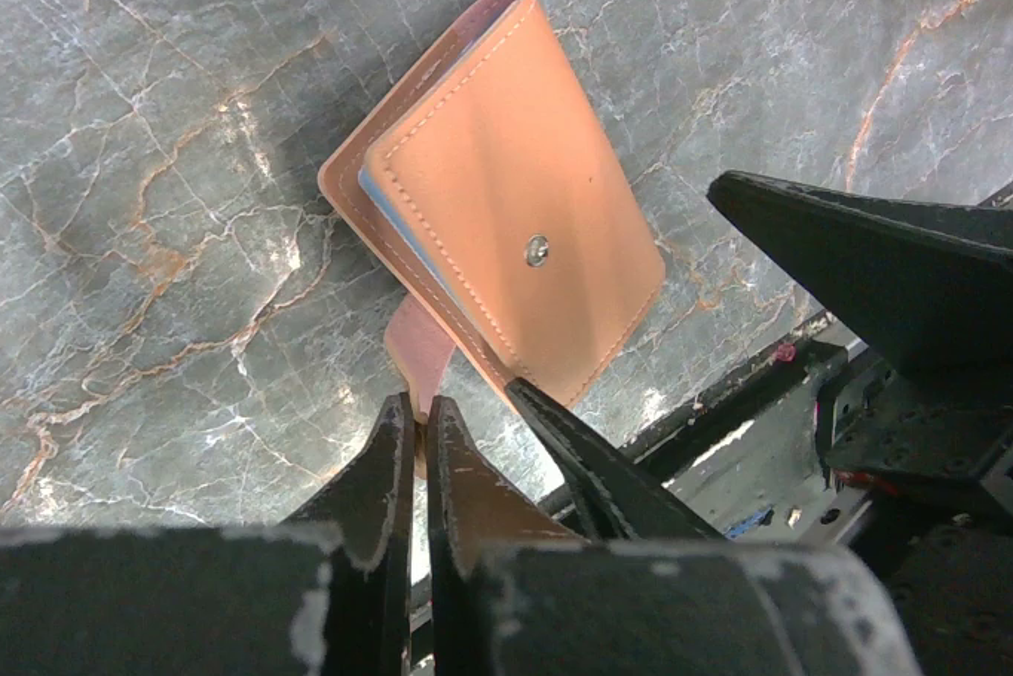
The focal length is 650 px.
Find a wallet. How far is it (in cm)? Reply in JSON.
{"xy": [471, 179], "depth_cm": 15.5}
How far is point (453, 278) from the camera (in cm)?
15.9
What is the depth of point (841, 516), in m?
0.170
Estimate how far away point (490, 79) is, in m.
0.153
